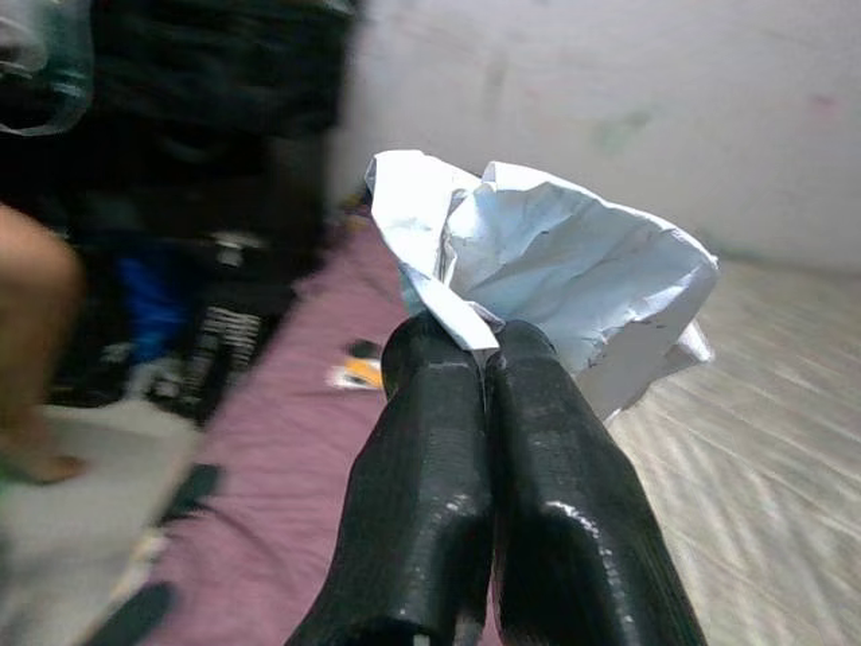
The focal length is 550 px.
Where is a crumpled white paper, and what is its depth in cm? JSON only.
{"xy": [564, 277], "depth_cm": 11.2}
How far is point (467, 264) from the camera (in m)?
0.11
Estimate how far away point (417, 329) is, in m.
0.09
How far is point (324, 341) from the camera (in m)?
0.83
